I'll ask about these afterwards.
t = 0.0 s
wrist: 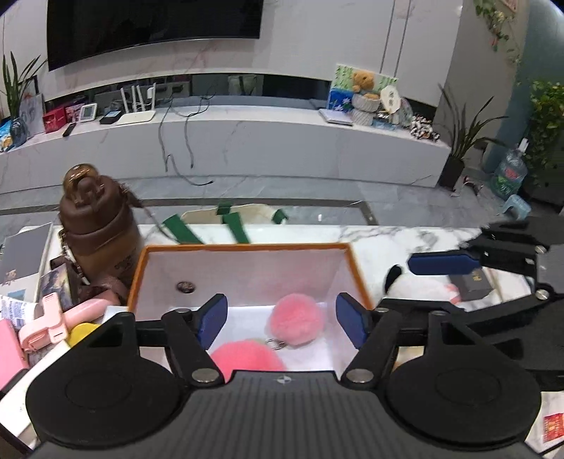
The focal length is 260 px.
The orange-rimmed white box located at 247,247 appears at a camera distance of 0.259 metres.
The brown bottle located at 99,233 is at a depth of 0.252 metres.
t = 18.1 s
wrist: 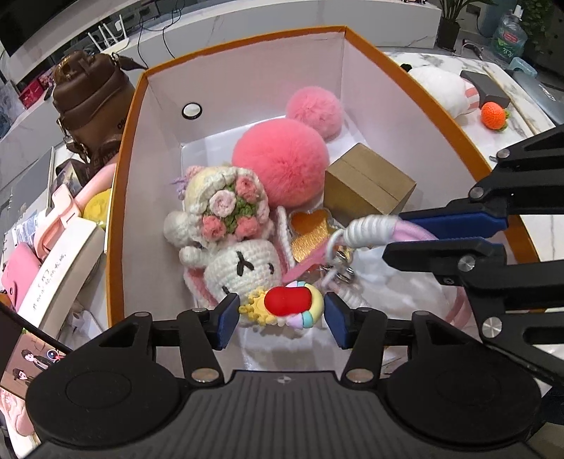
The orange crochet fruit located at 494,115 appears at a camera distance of 0.256 metres.
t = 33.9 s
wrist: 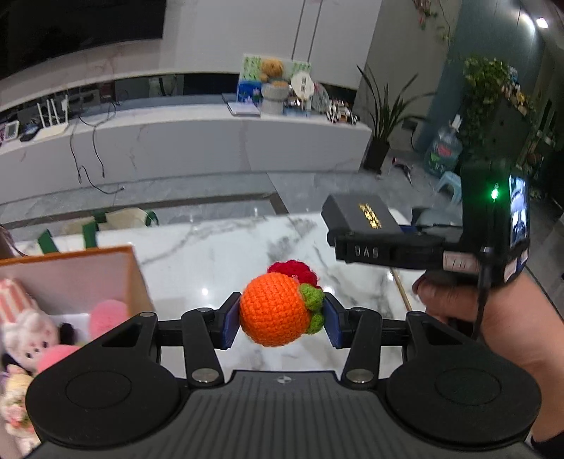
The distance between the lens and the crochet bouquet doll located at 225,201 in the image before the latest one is 0.163 metres.
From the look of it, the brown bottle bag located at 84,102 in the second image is 0.208 metres from the camera.
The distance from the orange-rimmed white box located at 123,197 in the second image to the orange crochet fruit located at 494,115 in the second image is 0.442 metres.
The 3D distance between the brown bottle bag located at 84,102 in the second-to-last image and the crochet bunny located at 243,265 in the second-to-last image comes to 0.268 metres.
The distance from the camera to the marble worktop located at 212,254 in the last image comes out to 0.393 metres.
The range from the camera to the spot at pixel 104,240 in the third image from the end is 0.260 metres.
